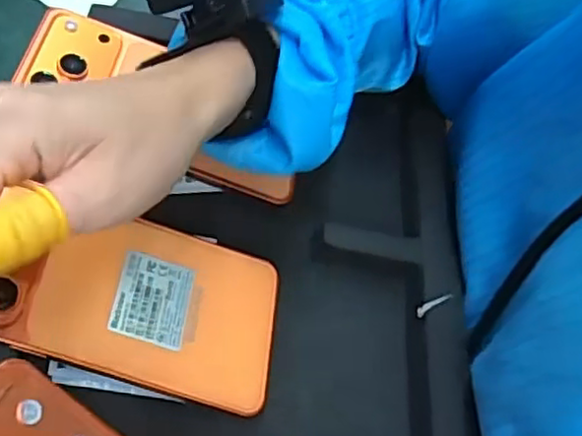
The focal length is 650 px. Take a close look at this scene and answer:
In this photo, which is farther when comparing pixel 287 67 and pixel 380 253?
pixel 380 253

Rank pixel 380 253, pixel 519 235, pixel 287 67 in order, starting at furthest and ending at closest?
pixel 380 253, pixel 519 235, pixel 287 67

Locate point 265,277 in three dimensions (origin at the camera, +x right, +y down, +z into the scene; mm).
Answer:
(-15, 28, 334)

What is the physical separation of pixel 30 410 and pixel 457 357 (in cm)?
20.3

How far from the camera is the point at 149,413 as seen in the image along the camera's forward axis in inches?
11.76

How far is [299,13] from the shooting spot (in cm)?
29.0

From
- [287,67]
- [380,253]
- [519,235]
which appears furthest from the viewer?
[380,253]

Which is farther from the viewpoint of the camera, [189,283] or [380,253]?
[380,253]

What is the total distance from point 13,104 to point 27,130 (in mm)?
10

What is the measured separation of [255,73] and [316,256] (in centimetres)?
11.9

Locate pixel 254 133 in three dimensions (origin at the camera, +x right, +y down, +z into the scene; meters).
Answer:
(-0.018, -0.039, 0.298)

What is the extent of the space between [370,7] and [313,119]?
86 mm

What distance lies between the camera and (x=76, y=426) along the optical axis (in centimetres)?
21.1

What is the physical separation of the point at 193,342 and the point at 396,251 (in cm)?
11.4

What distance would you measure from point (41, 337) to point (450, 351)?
18.8 cm

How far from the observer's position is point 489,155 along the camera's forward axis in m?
0.321

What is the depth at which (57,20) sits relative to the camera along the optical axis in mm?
337

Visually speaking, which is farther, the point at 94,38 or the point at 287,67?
the point at 94,38

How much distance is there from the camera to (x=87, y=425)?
21.3cm

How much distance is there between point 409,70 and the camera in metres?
0.366

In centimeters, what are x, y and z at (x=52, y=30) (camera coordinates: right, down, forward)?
(-13.2, -10.4, 33.3)

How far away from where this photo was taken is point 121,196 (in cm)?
21.6

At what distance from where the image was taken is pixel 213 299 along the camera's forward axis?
1.040ft
